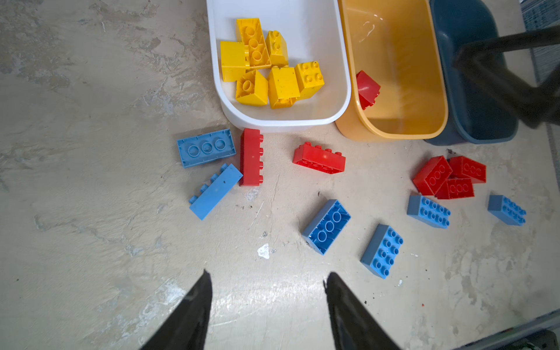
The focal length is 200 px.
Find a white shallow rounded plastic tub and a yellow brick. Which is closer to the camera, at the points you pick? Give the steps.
White shallow rounded plastic tub: at (306, 21), depth ≈ 30.3 cm
Yellow brick: at (308, 71), depth ≈ 25.5 cm
Depths: 25.5 < 30.3
Closer to the camera: yellow brick
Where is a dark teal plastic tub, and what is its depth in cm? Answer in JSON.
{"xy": [479, 122], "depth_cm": 37.8}
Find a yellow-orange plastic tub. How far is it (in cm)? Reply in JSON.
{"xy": [389, 35], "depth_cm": 34.9}
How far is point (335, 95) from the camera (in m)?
0.252
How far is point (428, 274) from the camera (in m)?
0.318
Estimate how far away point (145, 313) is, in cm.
20.8
